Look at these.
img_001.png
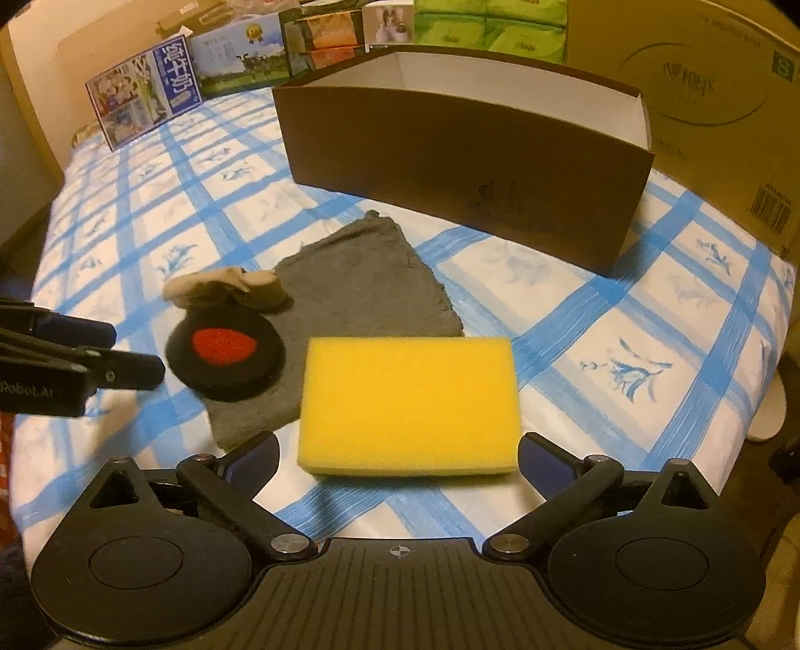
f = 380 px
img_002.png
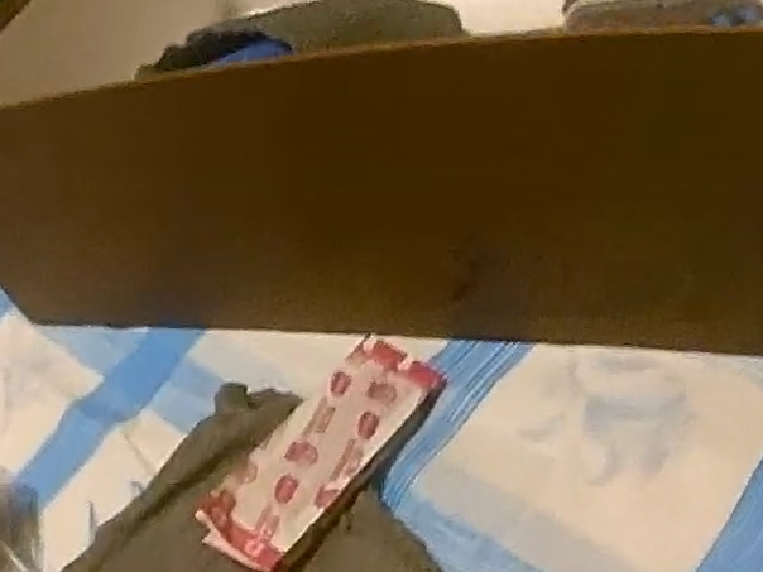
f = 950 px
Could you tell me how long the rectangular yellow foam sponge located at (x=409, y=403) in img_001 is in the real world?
~11 centimetres
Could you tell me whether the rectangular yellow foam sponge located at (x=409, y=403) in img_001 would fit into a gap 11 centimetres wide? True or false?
true
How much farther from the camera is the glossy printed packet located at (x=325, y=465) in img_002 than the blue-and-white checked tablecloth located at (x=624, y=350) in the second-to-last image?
6 centimetres
